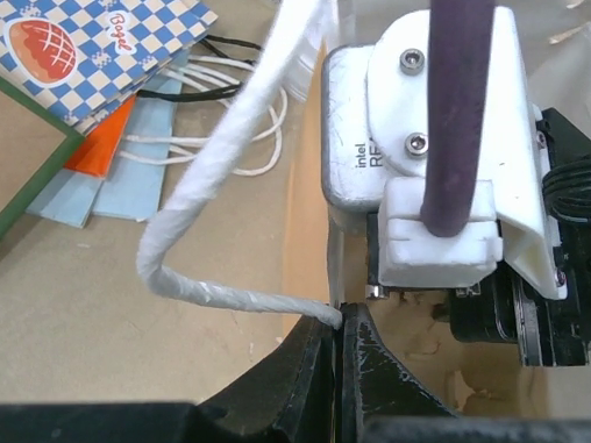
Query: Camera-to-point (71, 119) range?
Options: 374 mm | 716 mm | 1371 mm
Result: 374 mm
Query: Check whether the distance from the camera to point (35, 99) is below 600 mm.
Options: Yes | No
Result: Yes
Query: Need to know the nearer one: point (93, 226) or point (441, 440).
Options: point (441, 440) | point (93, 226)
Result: point (441, 440)
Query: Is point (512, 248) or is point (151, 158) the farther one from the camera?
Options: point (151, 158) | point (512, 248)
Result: point (151, 158)
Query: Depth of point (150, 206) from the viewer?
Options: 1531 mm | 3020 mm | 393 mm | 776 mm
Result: 393 mm
